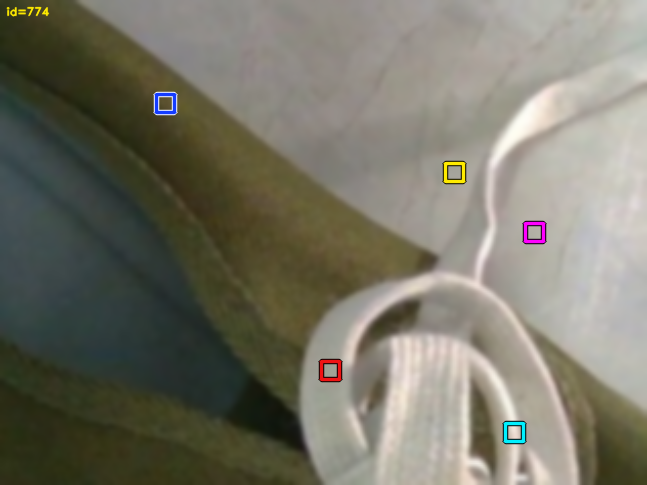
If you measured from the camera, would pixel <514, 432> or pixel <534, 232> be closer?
pixel <514, 432>
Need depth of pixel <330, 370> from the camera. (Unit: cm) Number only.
10.3
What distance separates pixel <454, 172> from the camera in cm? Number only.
20.4
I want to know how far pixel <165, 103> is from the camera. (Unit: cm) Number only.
14.1
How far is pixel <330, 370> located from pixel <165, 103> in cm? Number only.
5.9
